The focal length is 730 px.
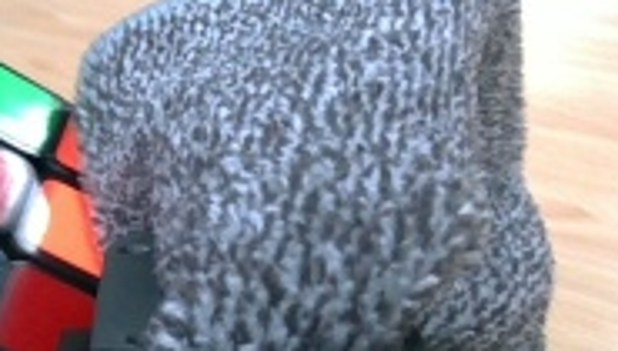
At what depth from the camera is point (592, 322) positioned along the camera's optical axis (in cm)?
24.0

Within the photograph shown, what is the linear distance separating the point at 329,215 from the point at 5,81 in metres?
0.083

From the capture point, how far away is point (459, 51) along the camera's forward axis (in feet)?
0.289

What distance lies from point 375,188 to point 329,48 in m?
0.021

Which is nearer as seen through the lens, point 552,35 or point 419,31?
point 419,31

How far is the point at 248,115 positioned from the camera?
0.270 feet

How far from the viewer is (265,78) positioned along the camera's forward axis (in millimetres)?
86

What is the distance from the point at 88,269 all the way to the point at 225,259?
62mm

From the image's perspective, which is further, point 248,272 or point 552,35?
point 552,35

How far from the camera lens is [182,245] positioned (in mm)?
77

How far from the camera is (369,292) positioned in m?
0.073

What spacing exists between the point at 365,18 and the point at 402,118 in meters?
0.017

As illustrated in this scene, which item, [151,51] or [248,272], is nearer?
[248,272]

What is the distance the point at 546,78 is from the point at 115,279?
1.025 feet

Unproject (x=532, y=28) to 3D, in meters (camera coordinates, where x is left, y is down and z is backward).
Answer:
(-0.111, -0.074, -0.408)

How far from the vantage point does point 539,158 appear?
12.33 inches

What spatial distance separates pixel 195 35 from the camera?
0.097 meters

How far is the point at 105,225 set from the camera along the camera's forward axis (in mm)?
98

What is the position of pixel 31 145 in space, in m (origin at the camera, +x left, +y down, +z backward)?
(0.050, -0.006, -0.126)

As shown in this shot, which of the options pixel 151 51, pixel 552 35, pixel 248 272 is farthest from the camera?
pixel 552 35

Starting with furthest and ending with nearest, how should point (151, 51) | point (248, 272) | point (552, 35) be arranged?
point (552, 35) → point (151, 51) → point (248, 272)

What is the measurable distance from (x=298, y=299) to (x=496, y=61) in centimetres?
4.8

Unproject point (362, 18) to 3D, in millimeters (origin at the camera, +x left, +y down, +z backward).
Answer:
(-6, -18, -90)
